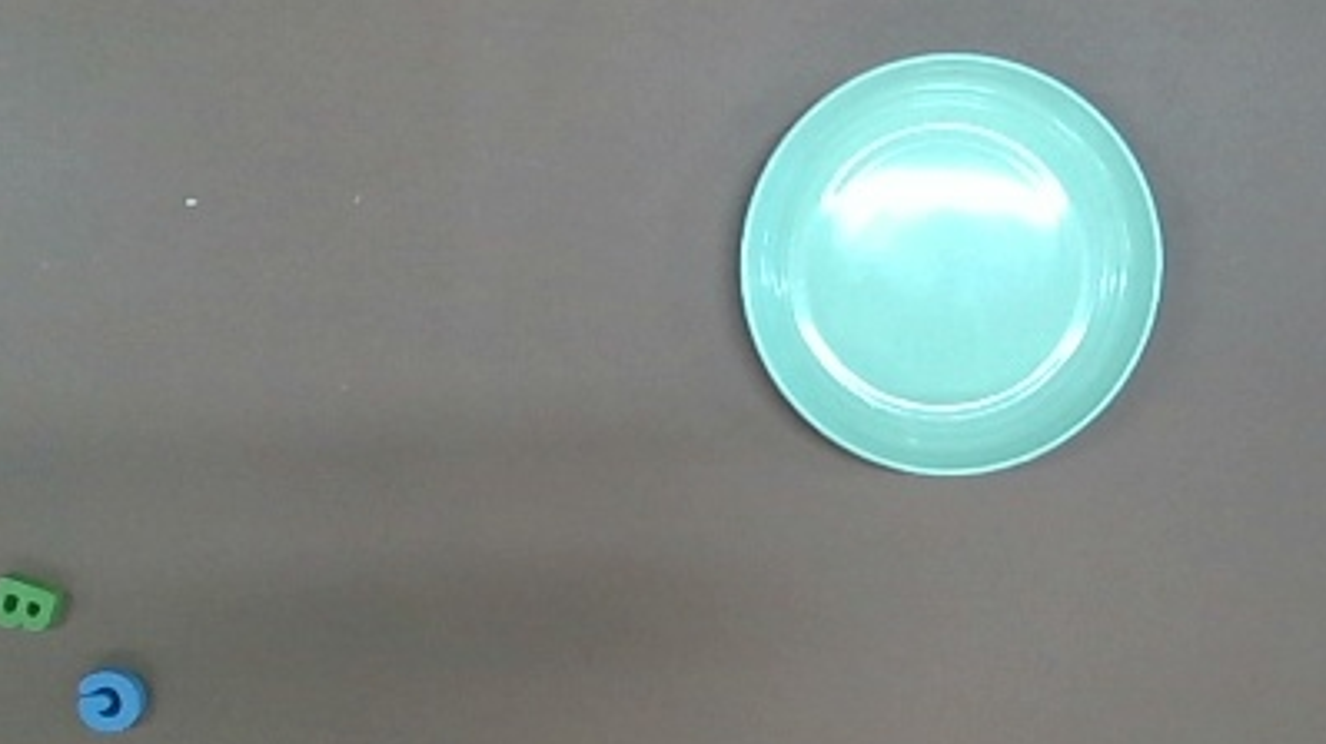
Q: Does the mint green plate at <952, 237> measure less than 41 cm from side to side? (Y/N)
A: Y
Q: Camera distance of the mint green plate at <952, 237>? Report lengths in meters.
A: Estimated at 0.623 m.
